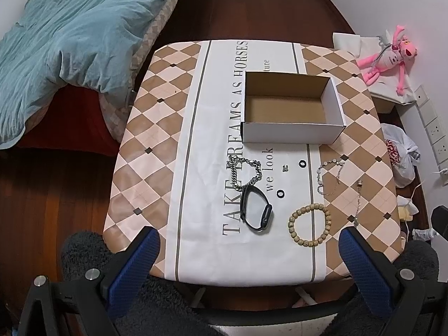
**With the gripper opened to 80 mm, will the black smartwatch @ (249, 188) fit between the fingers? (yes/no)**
yes

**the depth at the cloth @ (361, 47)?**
91.0 cm or so.

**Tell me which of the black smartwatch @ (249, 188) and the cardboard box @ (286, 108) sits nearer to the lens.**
The nearer one is the black smartwatch.

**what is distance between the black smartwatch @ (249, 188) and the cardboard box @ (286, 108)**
The distance is about 18.9 cm.

